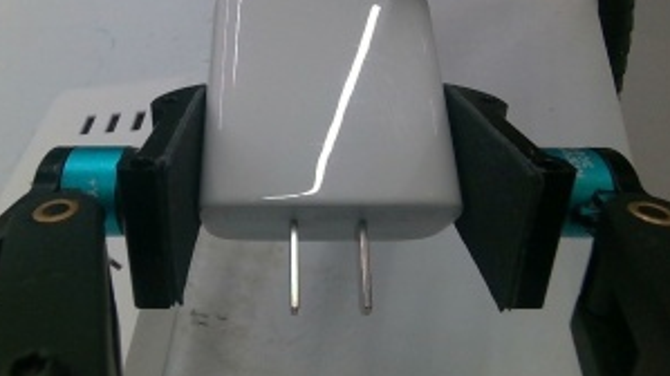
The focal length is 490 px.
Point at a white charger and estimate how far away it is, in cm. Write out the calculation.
Location: (330, 155)
Edges: (205, 148), (451, 148)
Apparent size = 451 - 205 = 246 px
Actual size: about 4.2 cm
Depth = focal length * actual size / apparent size = 490 * 4.2 / 246 = 8.4 cm
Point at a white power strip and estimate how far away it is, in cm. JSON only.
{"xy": [99, 115], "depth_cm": 24.8}
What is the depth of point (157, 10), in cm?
36.7
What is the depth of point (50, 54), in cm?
35.5
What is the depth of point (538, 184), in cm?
6.6
